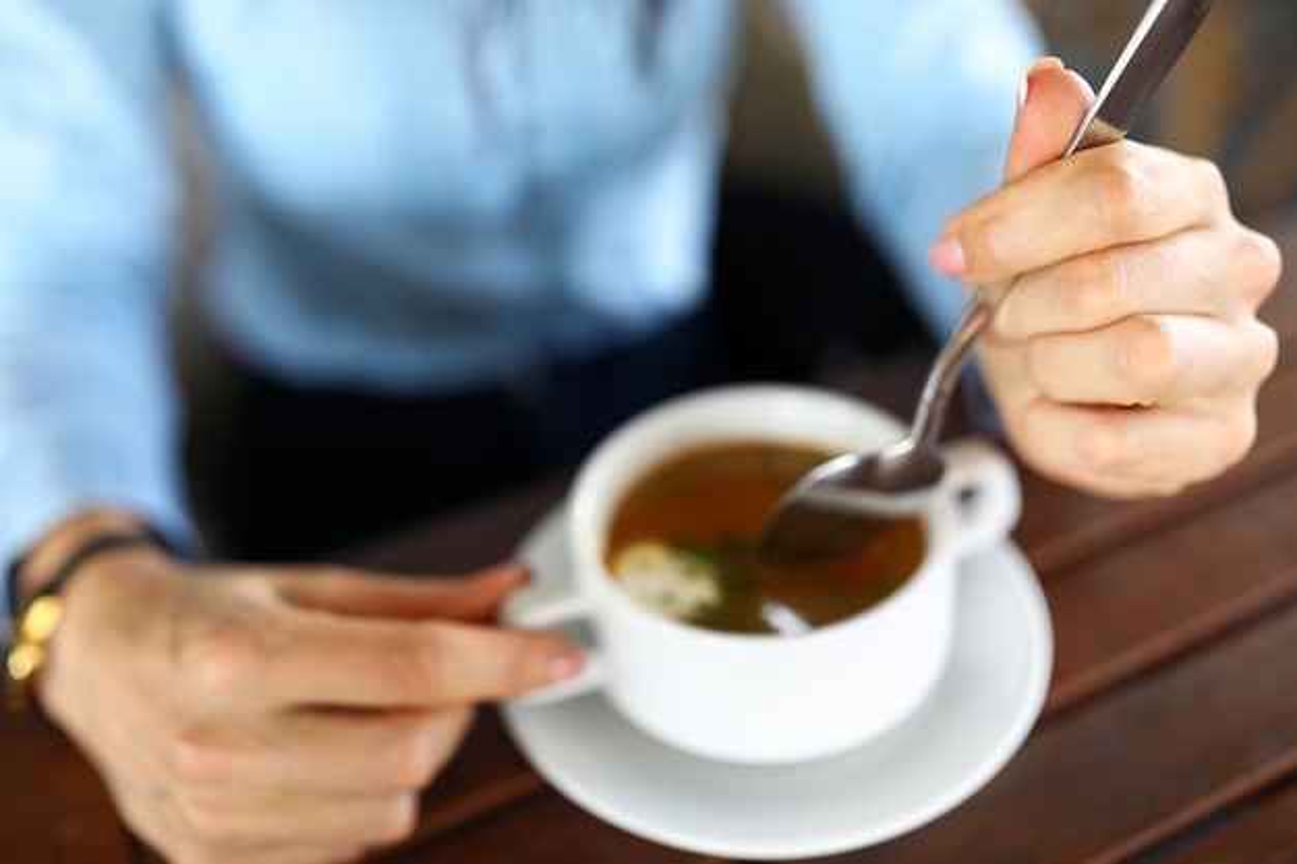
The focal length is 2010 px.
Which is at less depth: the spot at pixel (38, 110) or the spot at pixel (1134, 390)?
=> The spot at pixel (1134, 390), by the look of it.
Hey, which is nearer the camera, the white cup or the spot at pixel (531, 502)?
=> The white cup, by the look of it.
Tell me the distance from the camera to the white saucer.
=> Looks like 593 mm.
